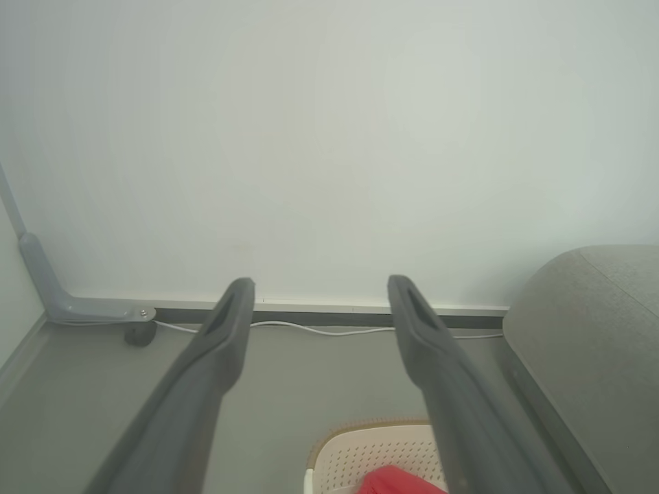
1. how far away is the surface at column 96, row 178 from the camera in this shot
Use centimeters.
54.0 centimeters, roughly.
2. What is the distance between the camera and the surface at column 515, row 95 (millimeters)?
About 534 millimeters from the camera.
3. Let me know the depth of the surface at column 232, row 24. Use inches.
17.3 inches or so.
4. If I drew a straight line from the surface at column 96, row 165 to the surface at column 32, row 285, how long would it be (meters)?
They're about 0.266 meters apart.
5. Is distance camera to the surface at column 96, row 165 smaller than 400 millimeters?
no
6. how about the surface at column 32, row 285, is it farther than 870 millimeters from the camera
no
